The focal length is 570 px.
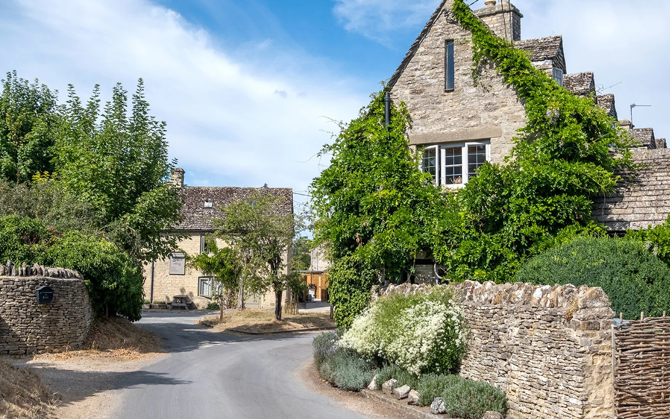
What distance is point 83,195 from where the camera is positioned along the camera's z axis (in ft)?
73.2

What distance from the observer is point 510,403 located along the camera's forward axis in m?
10.3

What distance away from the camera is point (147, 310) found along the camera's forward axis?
39735mm

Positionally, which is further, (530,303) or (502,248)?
(502,248)

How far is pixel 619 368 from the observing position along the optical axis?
8681 mm

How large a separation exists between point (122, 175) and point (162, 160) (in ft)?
6.88

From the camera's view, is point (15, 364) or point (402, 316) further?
point (15, 364)

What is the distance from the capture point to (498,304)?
10698mm

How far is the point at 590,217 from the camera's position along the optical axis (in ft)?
44.8

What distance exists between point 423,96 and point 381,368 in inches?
318

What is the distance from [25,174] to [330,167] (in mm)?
22210

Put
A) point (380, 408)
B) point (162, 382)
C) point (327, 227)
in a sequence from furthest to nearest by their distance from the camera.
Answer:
point (327, 227) > point (162, 382) > point (380, 408)

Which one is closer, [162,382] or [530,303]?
[530,303]

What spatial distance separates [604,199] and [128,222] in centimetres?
1696

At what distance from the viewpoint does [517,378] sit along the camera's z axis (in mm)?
10175

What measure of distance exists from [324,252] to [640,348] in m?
21.1

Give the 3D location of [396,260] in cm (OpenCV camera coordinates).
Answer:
(170, 140, 1569)

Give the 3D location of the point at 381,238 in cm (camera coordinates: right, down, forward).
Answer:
(126, 78, 1559)

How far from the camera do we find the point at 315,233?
1796 centimetres

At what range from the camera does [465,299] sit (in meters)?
11.9

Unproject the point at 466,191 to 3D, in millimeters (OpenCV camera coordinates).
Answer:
(3377, -461, 14614)

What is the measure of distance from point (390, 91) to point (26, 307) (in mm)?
12532

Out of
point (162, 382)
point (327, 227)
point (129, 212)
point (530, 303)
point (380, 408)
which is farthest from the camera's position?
point (129, 212)
